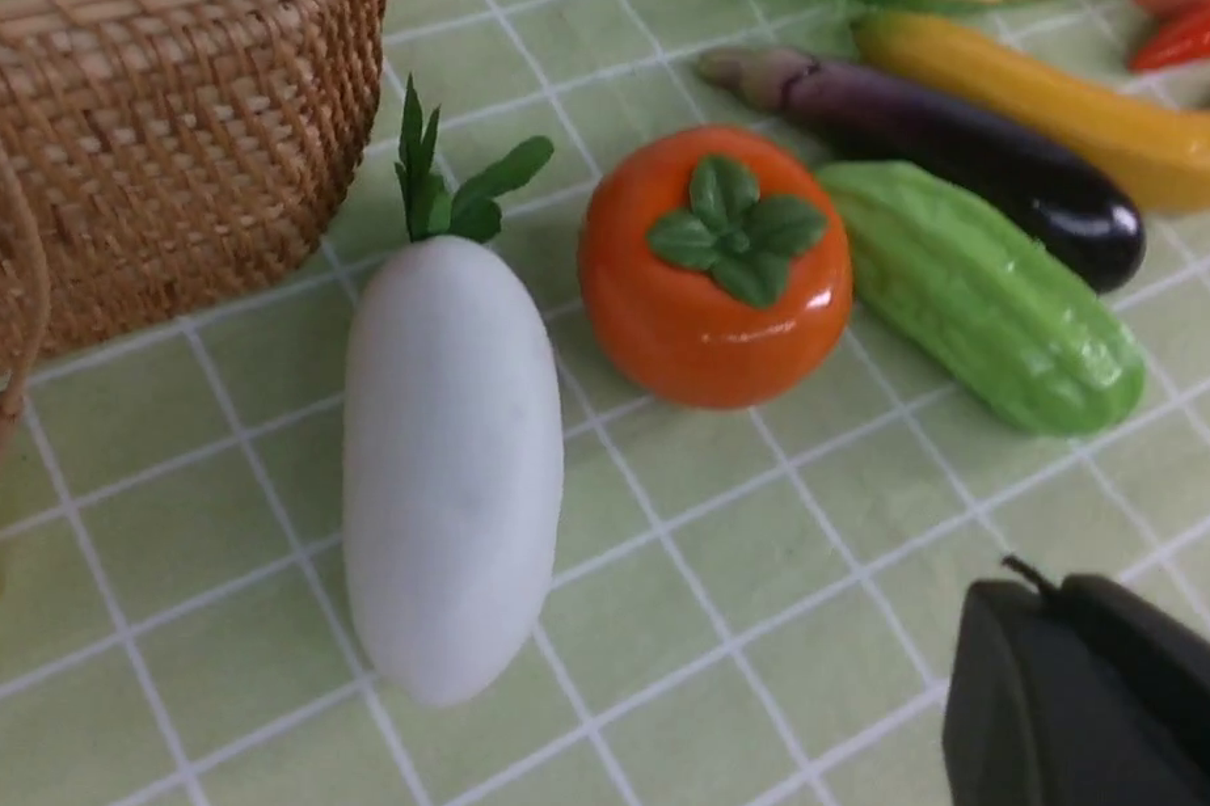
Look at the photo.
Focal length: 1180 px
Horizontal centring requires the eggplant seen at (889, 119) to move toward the left.
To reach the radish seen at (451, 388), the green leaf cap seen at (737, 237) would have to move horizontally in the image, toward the left.
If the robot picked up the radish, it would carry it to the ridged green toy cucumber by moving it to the right in the frame.
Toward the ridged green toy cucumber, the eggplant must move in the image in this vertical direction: down.
